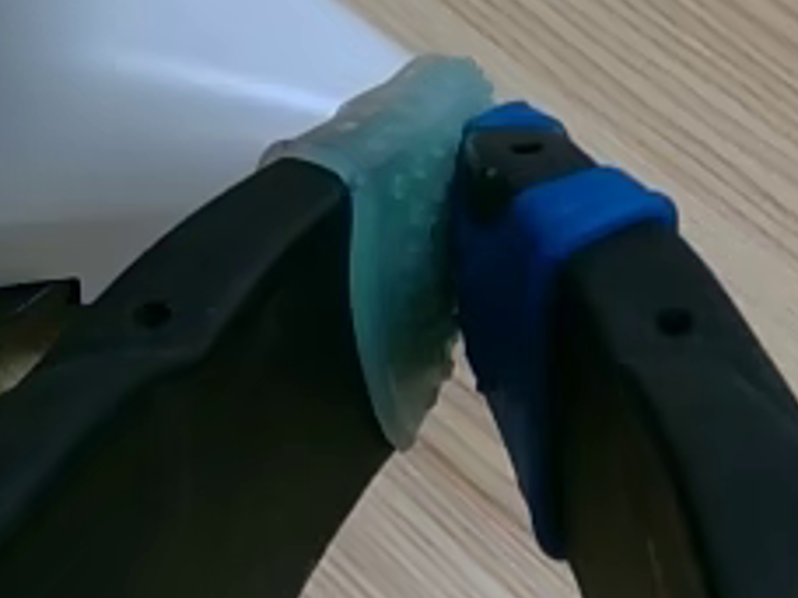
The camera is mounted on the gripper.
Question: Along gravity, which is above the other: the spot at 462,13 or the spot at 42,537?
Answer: The spot at 42,537.

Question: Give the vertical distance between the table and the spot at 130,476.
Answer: 15.1 cm.

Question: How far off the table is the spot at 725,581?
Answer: 16.4 cm.

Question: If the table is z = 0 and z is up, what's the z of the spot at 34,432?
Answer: 15.4 cm.

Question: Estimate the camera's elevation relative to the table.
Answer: 22.8 cm.

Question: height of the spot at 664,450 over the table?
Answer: 15.9 cm.

